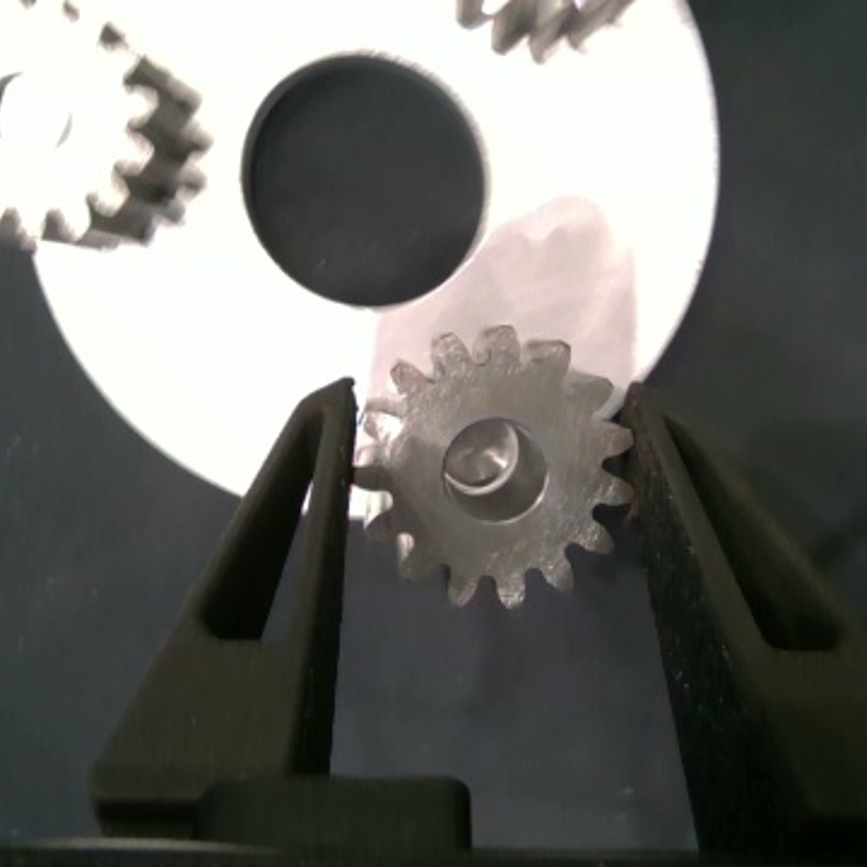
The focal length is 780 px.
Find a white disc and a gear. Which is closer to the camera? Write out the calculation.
White disc: pixel (205, 340), depth ≈ 16.4 cm
Gear: pixel (494, 444), depth ≈ 12.1 cm
Compare the depths: 12.1 < 16.4
Closer: gear
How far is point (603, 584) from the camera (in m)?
0.18
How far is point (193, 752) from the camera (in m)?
0.07
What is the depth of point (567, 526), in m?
0.11
